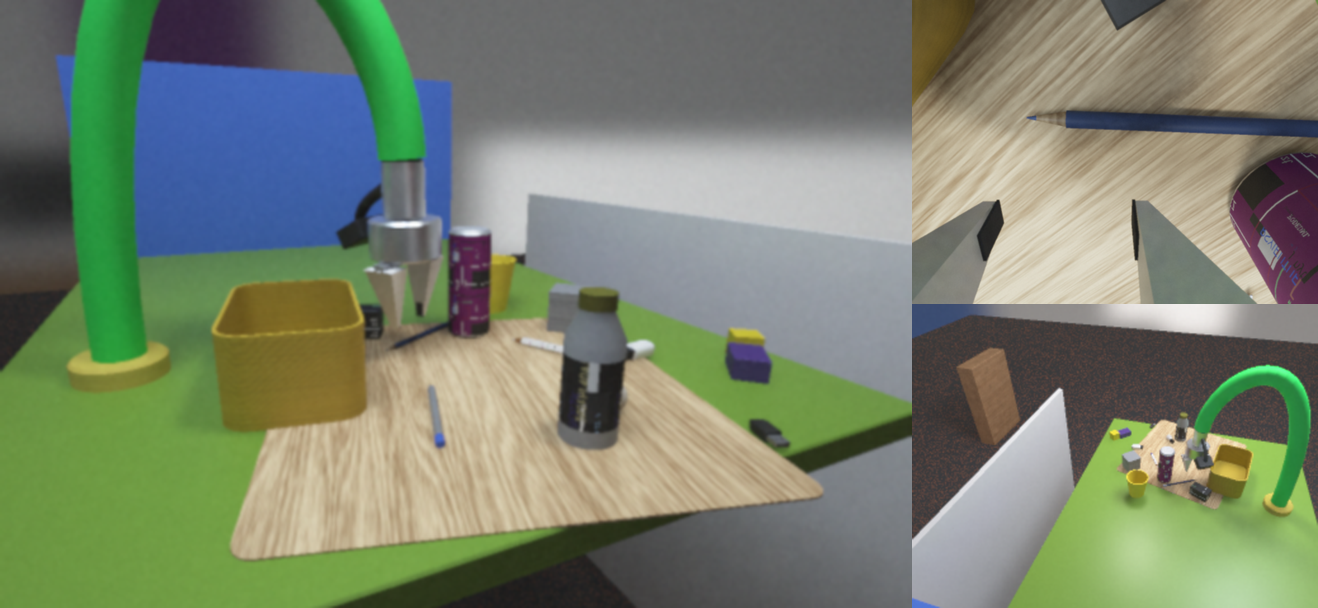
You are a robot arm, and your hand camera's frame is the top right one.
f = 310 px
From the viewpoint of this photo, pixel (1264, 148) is 13.8 cm away.
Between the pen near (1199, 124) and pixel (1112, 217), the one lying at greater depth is pixel (1112, 217).
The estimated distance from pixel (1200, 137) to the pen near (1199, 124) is 1.2 cm.
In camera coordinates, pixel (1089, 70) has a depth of 11.8 cm.
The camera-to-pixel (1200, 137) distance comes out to 13.4 cm.
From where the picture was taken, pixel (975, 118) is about 12.5 cm away.
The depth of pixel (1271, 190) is 12.3 cm.
